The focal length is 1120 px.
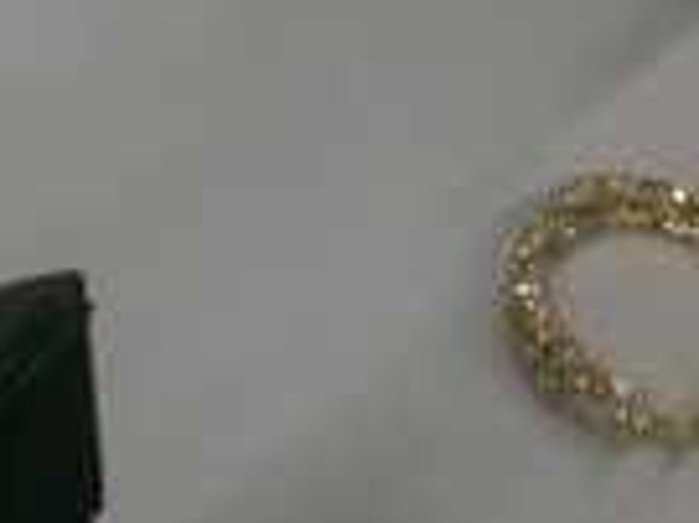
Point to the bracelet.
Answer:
(649, 313)

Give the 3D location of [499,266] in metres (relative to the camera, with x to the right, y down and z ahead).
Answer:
(0.024, 0.001, 0.178)

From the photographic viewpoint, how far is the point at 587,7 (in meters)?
0.21

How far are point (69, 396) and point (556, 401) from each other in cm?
9.2

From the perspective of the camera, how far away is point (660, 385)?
16.7 centimetres

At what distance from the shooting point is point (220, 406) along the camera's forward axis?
0.526 feet

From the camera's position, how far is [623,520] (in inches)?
6.07

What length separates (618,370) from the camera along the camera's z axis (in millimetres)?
168

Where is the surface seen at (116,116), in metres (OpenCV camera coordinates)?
(-0.039, -0.024, 0.190)

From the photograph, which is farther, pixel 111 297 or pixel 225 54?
pixel 225 54

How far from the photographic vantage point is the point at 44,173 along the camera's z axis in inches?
7.15

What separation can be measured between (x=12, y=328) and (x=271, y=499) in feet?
0.24

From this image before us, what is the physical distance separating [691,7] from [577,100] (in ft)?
0.12

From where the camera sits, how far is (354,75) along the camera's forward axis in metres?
0.20

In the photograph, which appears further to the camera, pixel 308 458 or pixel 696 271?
pixel 696 271

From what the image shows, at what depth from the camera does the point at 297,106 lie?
0.19m

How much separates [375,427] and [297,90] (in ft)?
0.21

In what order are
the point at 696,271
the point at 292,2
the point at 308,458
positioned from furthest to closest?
1. the point at 292,2
2. the point at 696,271
3. the point at 308,458
